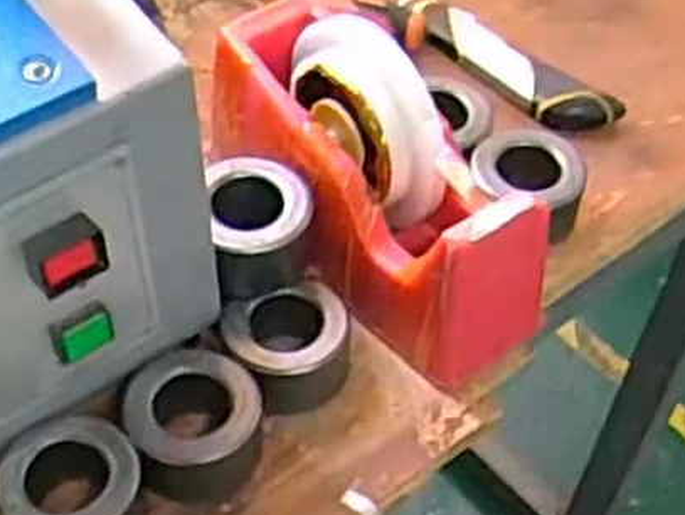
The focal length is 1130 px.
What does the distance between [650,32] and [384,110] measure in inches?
11.02

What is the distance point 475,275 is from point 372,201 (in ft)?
0.217

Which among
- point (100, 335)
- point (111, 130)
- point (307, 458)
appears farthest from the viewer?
point (307, 458)

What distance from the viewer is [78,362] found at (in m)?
0.481

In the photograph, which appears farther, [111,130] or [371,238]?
[371,238]

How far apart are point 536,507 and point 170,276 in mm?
777

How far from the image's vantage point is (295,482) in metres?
0.514

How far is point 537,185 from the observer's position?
0.598 m

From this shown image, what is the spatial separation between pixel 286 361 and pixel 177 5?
326 millimetres

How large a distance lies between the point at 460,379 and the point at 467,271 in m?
0.071

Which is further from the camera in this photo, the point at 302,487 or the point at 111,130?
the point at 302,487

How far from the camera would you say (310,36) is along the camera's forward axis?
22.12 inches

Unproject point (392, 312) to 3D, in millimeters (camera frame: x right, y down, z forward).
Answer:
(24, 26, 541)

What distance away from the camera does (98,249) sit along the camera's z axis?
43.3 cm

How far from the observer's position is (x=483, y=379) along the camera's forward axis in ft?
1.808

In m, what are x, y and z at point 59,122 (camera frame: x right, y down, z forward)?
(-0.102, -0.049, 0.406)

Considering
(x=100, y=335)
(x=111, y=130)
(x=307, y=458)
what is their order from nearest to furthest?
1. (x=111, y=130)
2. (x=100, y=335)
3. (x=307, y=458)

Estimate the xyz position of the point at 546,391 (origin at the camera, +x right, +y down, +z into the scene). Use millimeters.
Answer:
(245, 161, 1358)

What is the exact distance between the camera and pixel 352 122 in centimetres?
54.8

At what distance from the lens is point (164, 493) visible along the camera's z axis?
1.645ft

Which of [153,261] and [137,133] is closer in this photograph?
[137,133]

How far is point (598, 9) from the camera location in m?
0.751

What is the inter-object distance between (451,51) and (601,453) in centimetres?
47.2
